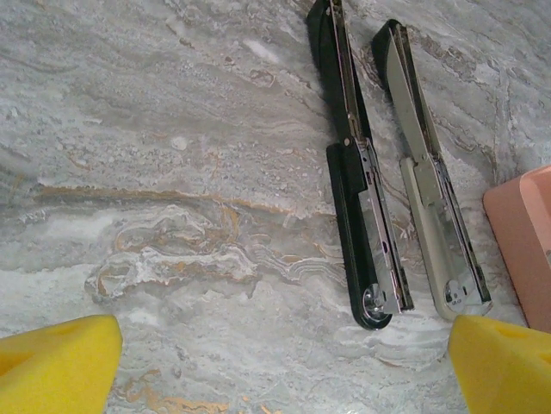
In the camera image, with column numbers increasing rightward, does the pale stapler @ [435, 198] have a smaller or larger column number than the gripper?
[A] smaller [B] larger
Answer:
B
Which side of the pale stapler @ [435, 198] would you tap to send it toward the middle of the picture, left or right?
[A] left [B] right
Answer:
B
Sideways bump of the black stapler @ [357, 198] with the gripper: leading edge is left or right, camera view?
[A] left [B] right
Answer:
B
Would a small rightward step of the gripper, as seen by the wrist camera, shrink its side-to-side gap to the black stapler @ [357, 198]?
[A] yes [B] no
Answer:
A
